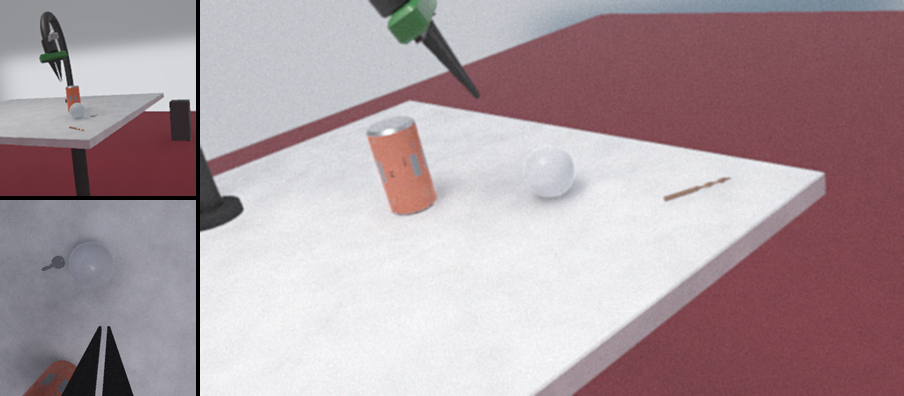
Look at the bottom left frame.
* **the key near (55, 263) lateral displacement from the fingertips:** left 9 centimetres
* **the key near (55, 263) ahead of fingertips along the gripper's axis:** 17 centimetres
